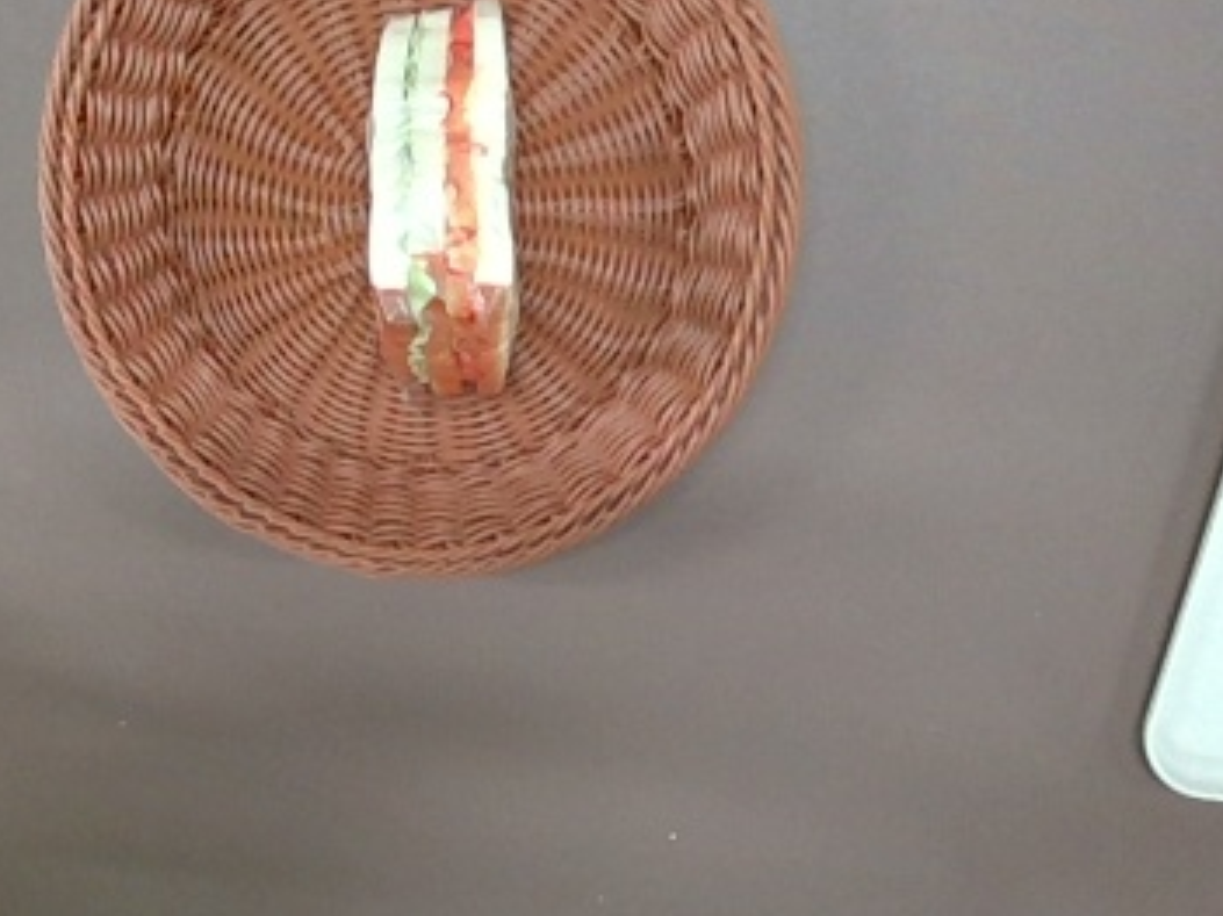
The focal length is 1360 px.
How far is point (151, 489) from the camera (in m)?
0.618
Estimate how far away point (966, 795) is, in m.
0.643
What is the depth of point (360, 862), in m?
0.676
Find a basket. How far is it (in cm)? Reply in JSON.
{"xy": [200, 228], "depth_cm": 56.6}
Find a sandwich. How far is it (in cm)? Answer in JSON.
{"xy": [440, 154], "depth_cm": 47.5}
